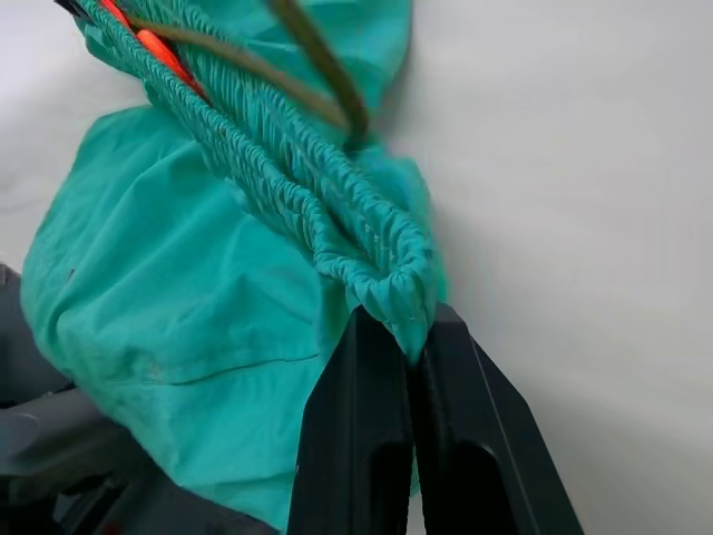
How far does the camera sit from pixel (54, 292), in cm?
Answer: Roughly 21 cm.
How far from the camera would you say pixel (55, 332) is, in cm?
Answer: It's about 20 cm away.
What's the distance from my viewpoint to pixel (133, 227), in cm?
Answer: Roughly 21 cm from the viewpoint.
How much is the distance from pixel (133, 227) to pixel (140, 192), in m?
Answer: approx 0.02 m
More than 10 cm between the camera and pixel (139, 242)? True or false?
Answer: true
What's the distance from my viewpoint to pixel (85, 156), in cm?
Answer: It's roughly 25 cm from the lens.
